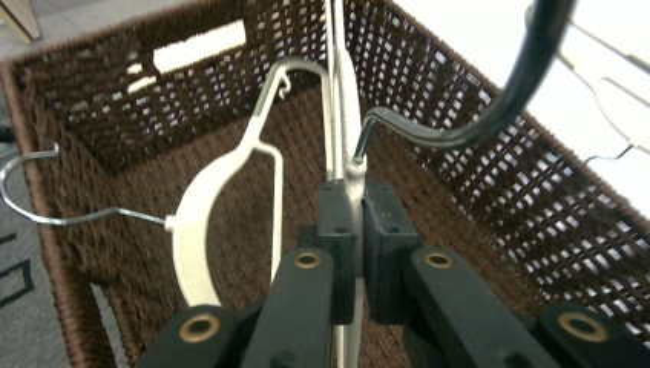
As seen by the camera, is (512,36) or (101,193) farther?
(512,36)

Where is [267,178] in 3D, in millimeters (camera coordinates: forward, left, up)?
(304, 53, 5)

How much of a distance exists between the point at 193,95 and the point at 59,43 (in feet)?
0.34

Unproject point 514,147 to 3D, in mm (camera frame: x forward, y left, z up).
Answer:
(217, -124, 24)

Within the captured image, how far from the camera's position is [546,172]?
203mm

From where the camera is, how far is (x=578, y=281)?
0.22 m

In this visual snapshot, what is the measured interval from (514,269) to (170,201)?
29.4cm

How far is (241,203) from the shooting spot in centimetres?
29.2

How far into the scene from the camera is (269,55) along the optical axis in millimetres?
317

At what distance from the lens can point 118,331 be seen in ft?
0.61

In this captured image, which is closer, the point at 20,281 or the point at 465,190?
the point at 465,190

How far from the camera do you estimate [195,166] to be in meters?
0.31

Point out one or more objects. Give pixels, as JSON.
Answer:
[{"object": "resting hanger", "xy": [201, 223]}]

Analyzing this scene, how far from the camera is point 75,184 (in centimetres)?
21.0

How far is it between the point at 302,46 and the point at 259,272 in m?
0.22

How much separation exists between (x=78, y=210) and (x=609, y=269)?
31.6 centimetres

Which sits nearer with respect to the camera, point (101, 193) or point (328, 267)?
point (328, 267)

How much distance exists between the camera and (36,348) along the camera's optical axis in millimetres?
732
